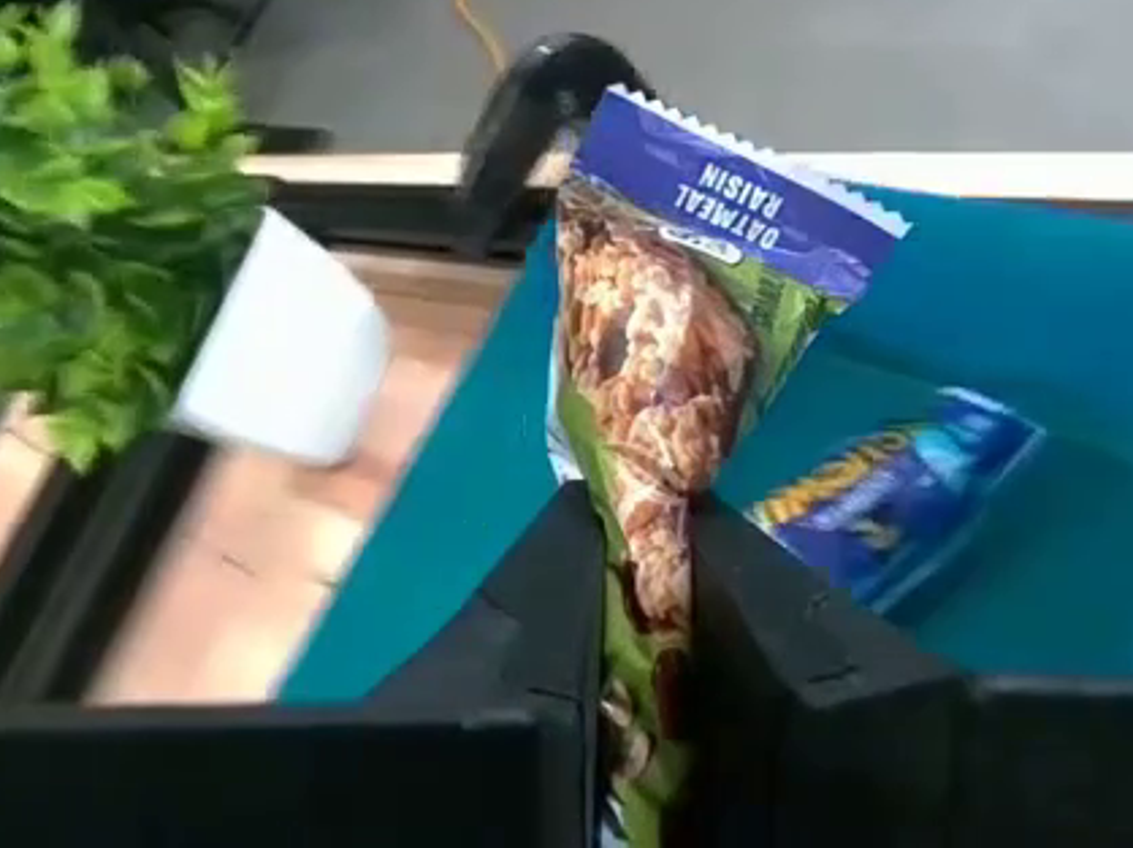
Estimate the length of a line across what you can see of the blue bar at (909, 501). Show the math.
Physical size ~ 2.7 cm
Endpoints: (870, 435), (945, 560)
Apparent size = sqrt((945 - 870)**2 + (560 - 435)**2) = 146 px
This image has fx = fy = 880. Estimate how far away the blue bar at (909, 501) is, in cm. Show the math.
Depth = focal length * physical size / apparent size = 880 * 2.7 / 146 = 16.3 cm
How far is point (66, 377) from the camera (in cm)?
20.8
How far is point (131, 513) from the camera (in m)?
0.320
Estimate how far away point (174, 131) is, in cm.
21.9
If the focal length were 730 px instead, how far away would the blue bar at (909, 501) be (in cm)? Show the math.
Depth = focal length * physical size / apparent size = 730 * 2.7 / 146 = 13.5 cm
